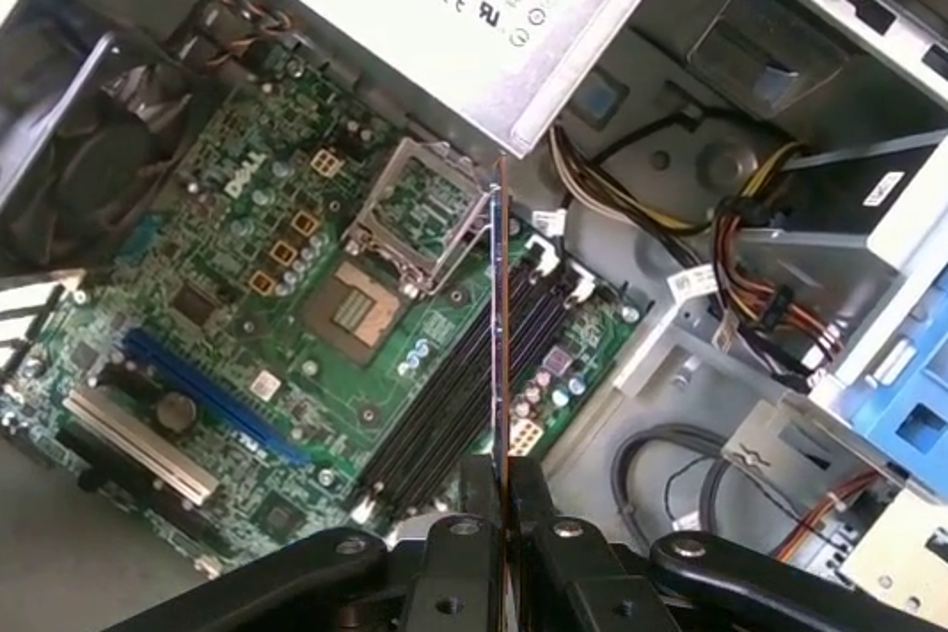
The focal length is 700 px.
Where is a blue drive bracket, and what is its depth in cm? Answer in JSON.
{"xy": [938, 403], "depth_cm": 18.8}
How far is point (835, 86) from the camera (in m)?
0.234
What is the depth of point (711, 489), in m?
0.331
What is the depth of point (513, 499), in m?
0.146
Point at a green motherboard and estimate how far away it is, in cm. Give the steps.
Pixel: (244, 272)
Endpoints: (134, 511), (398, 128)
Apparent span = sqrt((398 - 134)**2 + (511 - 128)**2) = 465 px
Real span ~ 24.0 cm
Distance from the camera = focal length * real span / apparent span = 700 * 24.0 / 465 = 36.1 cm
